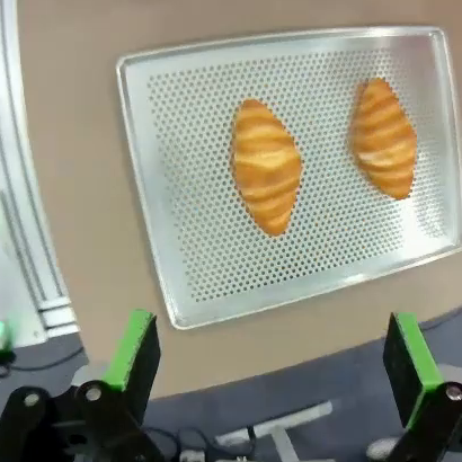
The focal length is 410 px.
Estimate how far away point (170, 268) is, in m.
0.44
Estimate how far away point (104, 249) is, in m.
0.42
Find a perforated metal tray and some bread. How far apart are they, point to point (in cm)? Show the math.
Perforated metal tray: at (223, 271), depth ≈ 45.9 cm
Bread: at (266, 156), depth ≈ 40.4 cm
Difference across the image ≈ 13.3 cm
Depth difference = 45.9 − 40.4 = 5.5 cm
Straight-line distance = √(difference across the image² + depth difference²) = √(13.3² + 5.5²) = 14.4 cm
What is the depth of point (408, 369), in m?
0.11
